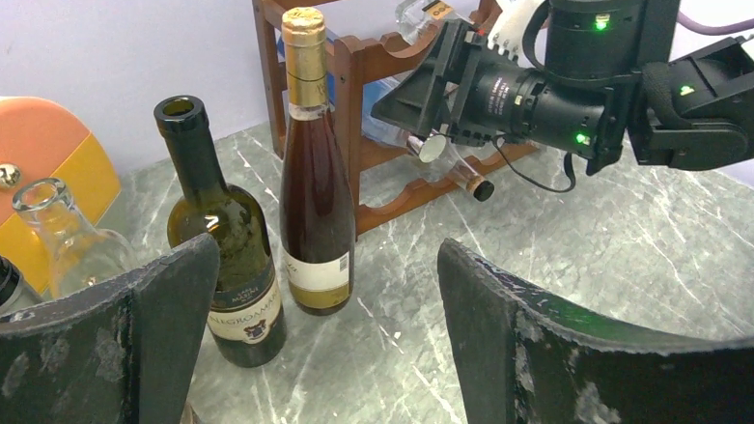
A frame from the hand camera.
What's the left-right separation from the fingertips to the bottle at pixel x=217, y=211 in centimetres? Count right as positive.
-8.4
Tell me the distance between the camera and the bottle at pixel x=217, y=211. Measure in centimetres.
29.6
